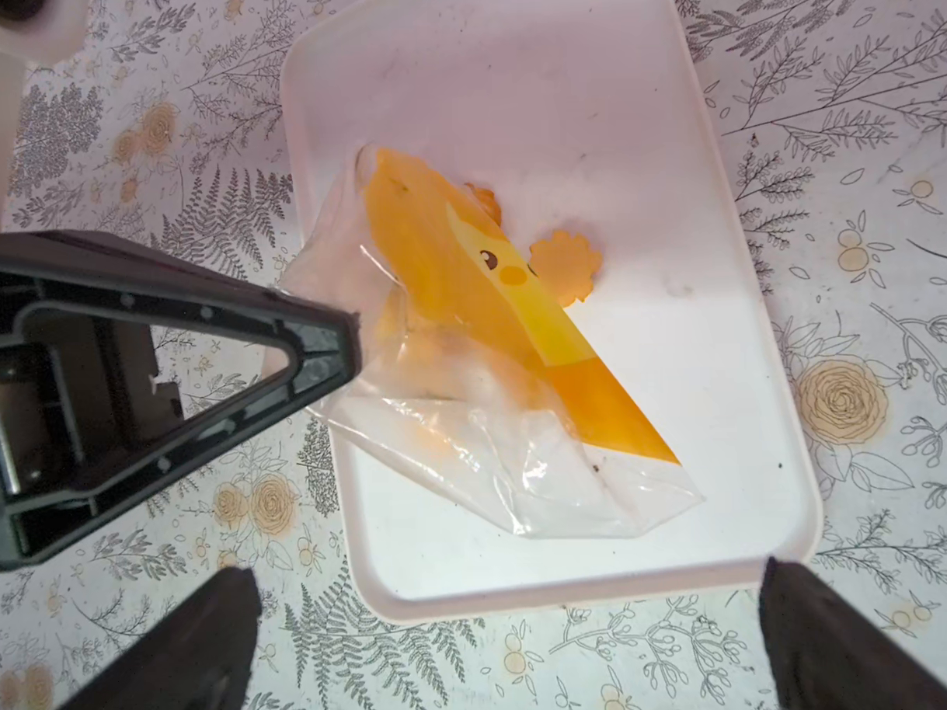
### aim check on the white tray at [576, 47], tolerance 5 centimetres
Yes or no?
no

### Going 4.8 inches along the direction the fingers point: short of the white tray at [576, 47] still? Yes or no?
yes

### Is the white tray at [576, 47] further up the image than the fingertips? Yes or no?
yes

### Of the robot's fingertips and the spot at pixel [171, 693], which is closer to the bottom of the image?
the spot at pixel [171, 693]

